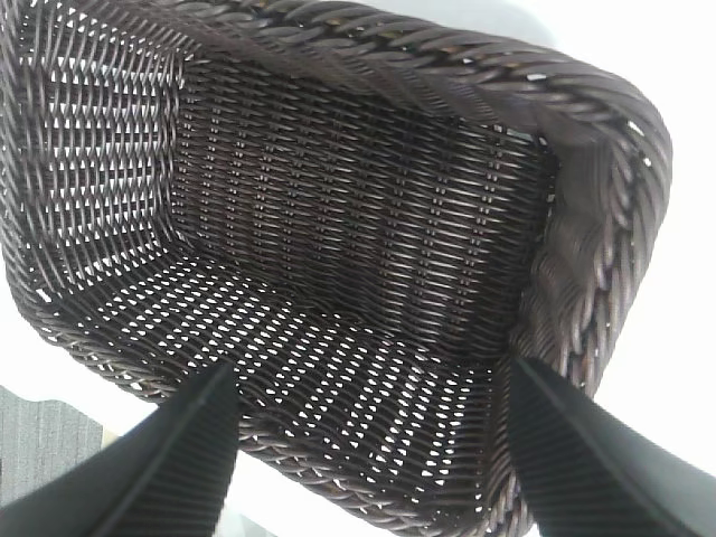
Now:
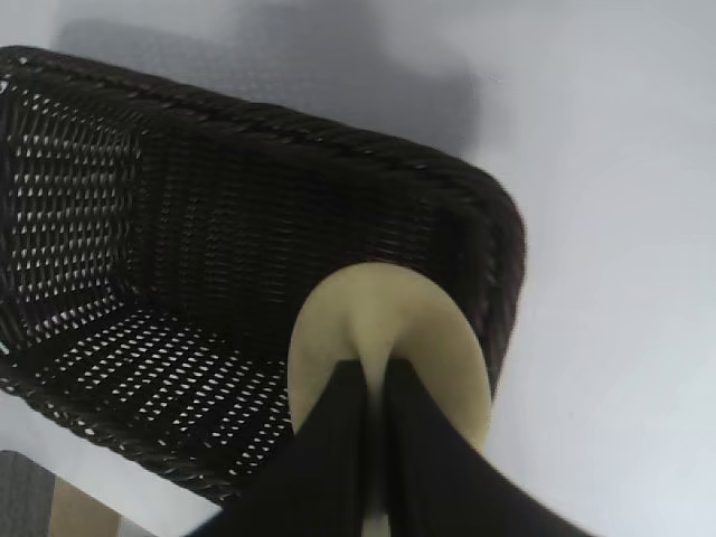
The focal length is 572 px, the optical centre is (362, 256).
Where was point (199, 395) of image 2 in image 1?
[251, 349]
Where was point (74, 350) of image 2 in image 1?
[117, 299]
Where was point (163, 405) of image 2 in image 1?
[214, 359]
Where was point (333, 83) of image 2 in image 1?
out of view
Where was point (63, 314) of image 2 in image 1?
[105, 260]
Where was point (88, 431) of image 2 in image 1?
[135, 385]
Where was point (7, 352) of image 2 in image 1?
[48, 301]
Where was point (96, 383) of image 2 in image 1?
[142, 334]
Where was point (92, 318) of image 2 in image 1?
[135, 265]
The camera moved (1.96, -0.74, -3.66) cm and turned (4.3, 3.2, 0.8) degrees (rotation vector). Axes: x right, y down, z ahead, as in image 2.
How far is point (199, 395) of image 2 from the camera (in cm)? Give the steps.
Same point in image 1: (251, 349)
Lens distortion: small
Corrected for the turn = (251, 349) rotated by (-4.3, -3.2, -0.8) degrees = (217, 397)
Disparity in x = 217 - 199 = 18 px
Pixels from centre = 217 - 362 = -145 px
Depth = (focal length * move right - pixels from centre * move ahead) / disparity = (572 * 1.96 - (-145) * (-3.66)) / 18 = (1121.12 - 530.7) / 18 = 590.42 / 18 = 32.8 cm
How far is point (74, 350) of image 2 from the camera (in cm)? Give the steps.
Same point in image 1: (117, 299)
Lens distortion: small
Corrected for the turn = (117, 299) rotated by (-4.3, -3.2, -0.8) degrees = (77, 348)
Disparity in x = 77 - 74 = 3 px, too small to triangulate
Depth by eye ≈ 35.3 cm
